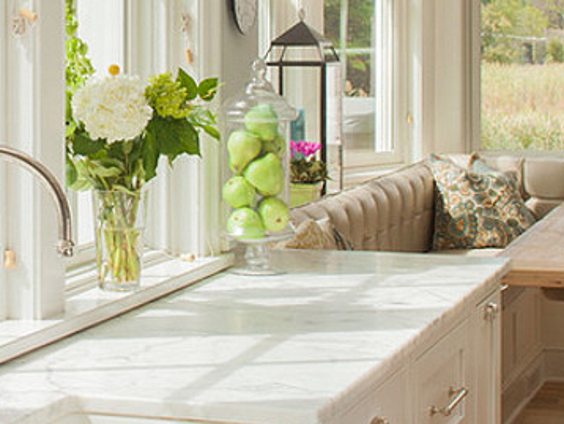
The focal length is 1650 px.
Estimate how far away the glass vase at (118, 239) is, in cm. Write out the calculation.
Opposite edges: (118, 188), (118, 292)
Actual size ≈ 21.6 cm
Apparent size = 292 - 188 = 104 px
Depth = focal length · actual size / apparent size = 1650 · 21.6 / 104 = 342.7 cm
